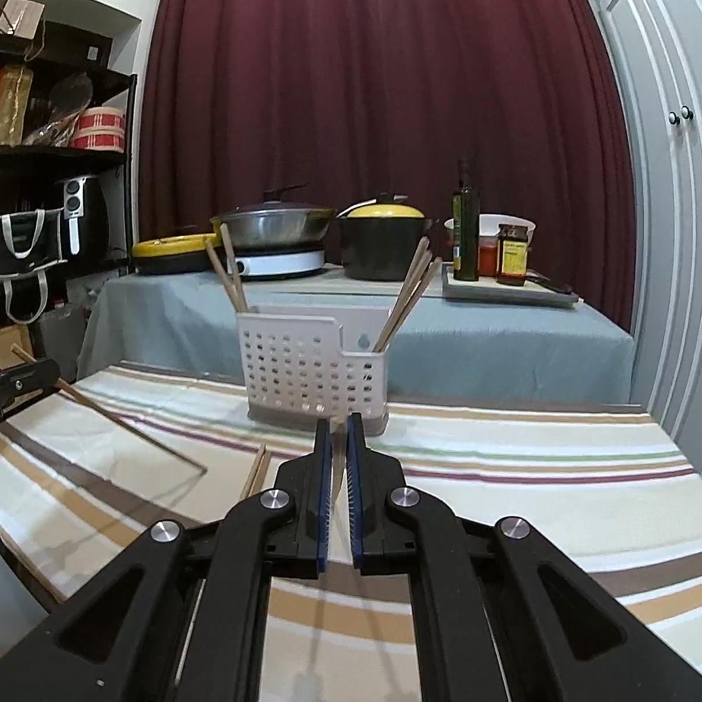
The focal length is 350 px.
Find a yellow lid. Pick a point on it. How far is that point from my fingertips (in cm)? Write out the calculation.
Where the fingertips would meet: at (341, 439), depth ≈ 12.9 cm
Yellow lid: at (377, 208), depth ≈ 75.3 cm
Forward = object depth - fingertip depth = 75.3 - 12.9 = 62.4 cm
Right of the fingertips ≈ 8.5 cm
Down from the fingertips ≈ -33.5 cm
Total distance = sqrt(forward^2 + right^2 + down^2) = sqrt(62.4^2 + 8.5^2 + (-33.5)^2) = 71.3 cm
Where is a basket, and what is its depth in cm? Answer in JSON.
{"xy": [309, 365], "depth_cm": 41.1}
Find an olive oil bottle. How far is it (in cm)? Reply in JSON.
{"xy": [466, 208], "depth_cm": 67.0}
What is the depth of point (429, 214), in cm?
104.4
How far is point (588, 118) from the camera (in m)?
0.650
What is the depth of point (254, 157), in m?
1.128
